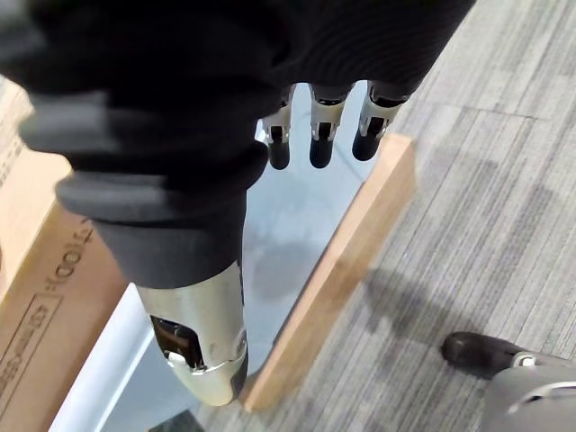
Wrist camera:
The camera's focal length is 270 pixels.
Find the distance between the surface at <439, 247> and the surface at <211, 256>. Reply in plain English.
Roughly 58.2 centimeters in a straight line.

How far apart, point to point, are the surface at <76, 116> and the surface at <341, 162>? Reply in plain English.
Approximately 34.4 centimeters.

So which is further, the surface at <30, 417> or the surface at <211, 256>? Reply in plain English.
My answer is the surface at <30, 417>.

